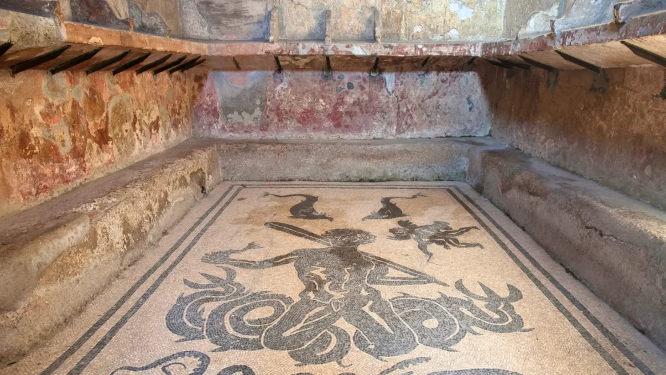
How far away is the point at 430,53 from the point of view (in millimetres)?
4211

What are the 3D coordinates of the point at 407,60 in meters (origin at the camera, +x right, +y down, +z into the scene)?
(0.84, -1.43, 4.67)

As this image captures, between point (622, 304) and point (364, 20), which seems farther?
point (364, 20)

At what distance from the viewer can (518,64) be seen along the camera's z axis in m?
4.03

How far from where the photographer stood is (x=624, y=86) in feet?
8.85

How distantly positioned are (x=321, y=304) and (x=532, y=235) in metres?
1.83

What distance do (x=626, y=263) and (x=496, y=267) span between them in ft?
2.42

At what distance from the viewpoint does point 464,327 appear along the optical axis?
2068 millimetres

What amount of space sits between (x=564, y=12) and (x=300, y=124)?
2893 millimetres

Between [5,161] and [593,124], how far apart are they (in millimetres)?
3785

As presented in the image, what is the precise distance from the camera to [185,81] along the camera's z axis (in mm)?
4641

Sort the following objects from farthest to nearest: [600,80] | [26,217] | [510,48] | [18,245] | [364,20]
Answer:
1. [364,20]
2. [510,48]
3. [600,80]
4. [26,217]
5. [18,245]

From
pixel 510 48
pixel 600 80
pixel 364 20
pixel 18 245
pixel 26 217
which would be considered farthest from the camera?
pixel 364 20

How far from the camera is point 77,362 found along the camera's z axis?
1.81m

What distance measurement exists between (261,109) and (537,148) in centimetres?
303

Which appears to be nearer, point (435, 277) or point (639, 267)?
point (639, 267)

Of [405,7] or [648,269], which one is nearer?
[648,269]

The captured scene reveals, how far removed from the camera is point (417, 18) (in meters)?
4.54

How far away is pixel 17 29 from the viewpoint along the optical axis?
5.97ft

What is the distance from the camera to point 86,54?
261cm

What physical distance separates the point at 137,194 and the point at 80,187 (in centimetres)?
39

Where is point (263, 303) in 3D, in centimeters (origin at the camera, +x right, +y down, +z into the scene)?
(-38, 64, 228)

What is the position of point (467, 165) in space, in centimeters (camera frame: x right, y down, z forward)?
(151, -25, 466)
